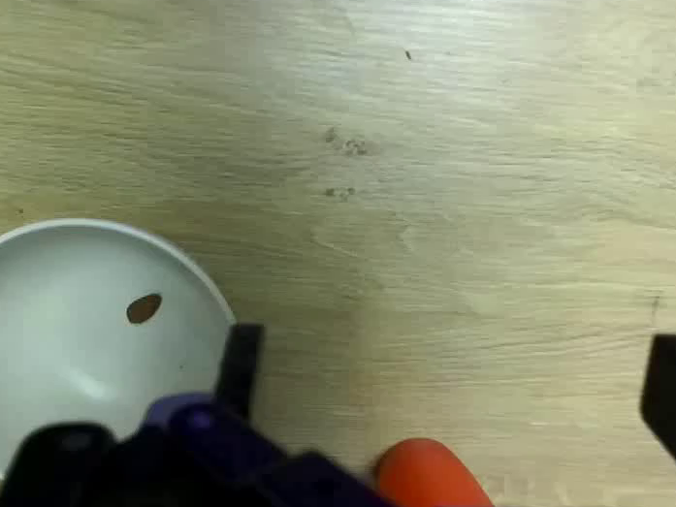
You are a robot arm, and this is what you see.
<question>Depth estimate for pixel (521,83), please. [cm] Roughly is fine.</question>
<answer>It's roughly 39 centimetres from the lens.</answer>
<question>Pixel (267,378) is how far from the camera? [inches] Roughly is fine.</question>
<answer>Maybe 17 inches.</answer>
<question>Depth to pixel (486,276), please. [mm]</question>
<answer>Estimated at 416 millimetres.</answer>
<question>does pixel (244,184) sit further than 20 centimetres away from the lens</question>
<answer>Yes.</answer>
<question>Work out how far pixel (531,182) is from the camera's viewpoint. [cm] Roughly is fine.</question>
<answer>About 40 centimetres.</answer>
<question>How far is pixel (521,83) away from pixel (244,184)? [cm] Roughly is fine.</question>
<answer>Roughly 16 centimetres.</answer>
